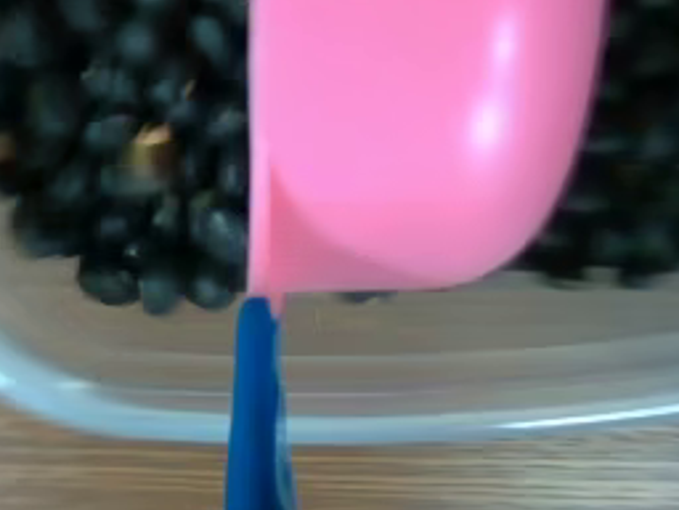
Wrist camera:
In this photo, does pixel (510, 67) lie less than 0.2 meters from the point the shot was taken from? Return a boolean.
true

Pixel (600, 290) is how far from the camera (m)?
roughly 0.205 meters

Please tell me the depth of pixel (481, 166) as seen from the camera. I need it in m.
roughly 0.105 meters

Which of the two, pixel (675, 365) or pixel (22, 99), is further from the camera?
pixel (675, 365)

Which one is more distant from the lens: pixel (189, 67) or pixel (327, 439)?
pixel (327, 439)

